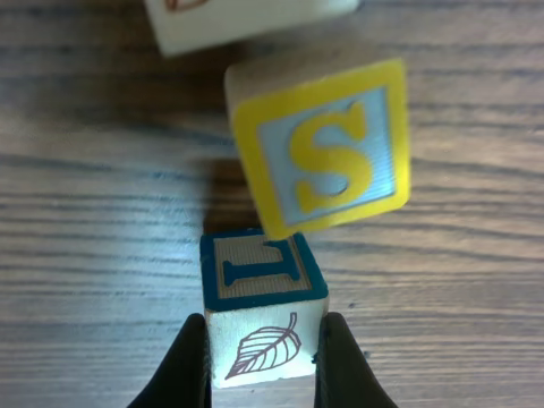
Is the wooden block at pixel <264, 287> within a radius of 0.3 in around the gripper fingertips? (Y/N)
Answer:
N
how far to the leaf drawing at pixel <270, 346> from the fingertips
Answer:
Distance is 1.1 cm.
